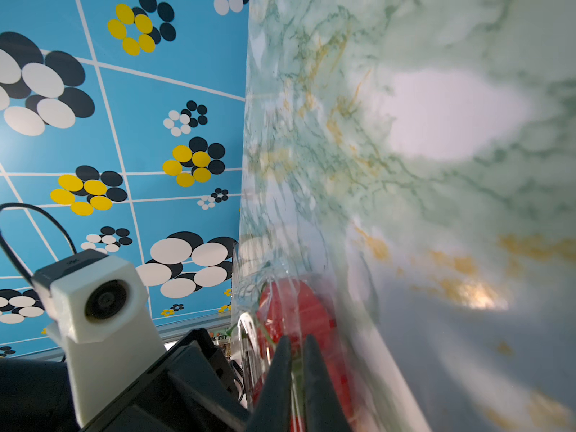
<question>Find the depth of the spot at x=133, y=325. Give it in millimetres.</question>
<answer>In this image, the depth of the spot at x=133, y=325 is roughly 153 millimetres.</answer>
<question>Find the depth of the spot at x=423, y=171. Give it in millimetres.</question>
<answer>In this image, the depth of the spot at x=423, y=171 is roughly 69 millimetres.</answer>
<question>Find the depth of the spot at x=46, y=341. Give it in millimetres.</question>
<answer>In this image, the depth of the spot at x=46, y=341 is roughly 569 millimetres.</answer>
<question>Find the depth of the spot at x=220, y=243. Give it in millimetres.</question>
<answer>In this image, the depth of the spot at x=220, y=243 is roughly 543 millimetres.</answer>
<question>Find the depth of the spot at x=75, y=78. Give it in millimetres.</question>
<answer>In this image, the depth of the spot at x=75, y=78 is roughly 287 millimetres.</answer>
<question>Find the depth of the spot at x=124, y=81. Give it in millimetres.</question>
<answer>In this image, the depth of the spot at x=124, y=81 is roughly 303 millimetres.</answer>
